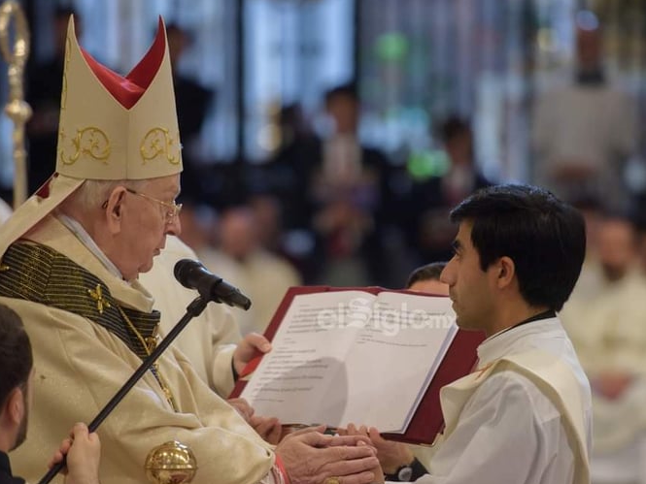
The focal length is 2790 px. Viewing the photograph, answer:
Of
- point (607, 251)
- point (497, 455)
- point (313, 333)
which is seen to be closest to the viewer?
point (497, 455)

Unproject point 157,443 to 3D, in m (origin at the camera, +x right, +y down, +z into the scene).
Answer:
(-0.39, 0.48, 6.66)

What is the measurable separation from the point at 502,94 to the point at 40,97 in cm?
507

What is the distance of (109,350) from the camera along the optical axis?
6776mm

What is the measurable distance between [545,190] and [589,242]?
10346 mm

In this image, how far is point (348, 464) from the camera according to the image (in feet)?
23.1

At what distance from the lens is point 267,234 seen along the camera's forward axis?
17.9 meters

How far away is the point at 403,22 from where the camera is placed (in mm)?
19523

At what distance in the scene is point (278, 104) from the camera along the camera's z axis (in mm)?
19275

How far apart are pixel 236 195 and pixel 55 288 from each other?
11625mm

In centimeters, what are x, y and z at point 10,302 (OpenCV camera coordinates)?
(-76, 15, 676)

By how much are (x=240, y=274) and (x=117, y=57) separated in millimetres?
1790

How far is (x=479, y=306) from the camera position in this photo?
22.1ft

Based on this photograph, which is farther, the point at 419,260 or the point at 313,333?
the point at 419,260

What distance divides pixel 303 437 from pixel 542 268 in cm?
96

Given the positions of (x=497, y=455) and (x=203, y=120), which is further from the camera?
(x=203, y=120)

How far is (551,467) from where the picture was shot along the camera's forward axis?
6.44 m

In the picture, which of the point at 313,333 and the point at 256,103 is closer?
the point at 313,333

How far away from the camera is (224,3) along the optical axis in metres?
19.0

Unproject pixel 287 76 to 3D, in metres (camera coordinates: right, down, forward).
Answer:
(-0.25, -1.15, 19.37)

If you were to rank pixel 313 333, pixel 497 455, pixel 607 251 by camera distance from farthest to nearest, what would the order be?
pixel 607 251
pixel 313 333
pixel 497 455

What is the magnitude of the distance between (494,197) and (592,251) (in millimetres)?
10635

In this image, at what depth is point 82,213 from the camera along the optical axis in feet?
23.1
